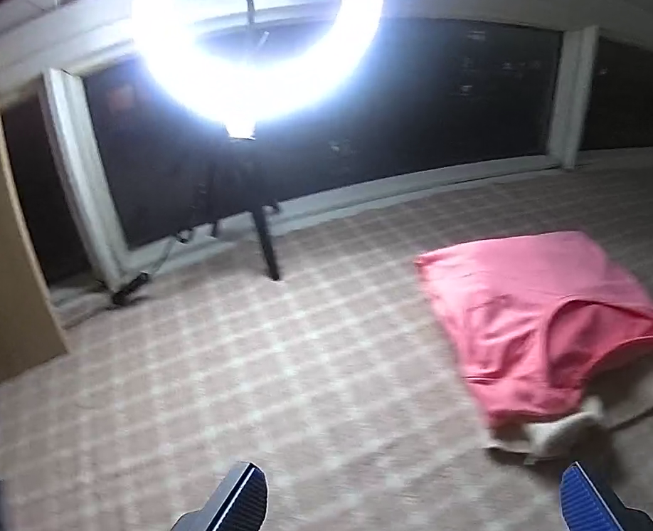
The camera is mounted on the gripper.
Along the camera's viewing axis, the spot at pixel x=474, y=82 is 75.7 centimeters out.
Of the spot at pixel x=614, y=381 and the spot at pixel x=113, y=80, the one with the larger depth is the spot at pixel x=113, y=80.
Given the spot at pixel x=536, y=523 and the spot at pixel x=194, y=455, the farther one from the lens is the spot at pixel x=194, y=455.
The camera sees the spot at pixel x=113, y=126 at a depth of 59.4 centimeters.
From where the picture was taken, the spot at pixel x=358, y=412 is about 40.5 centimeters away.
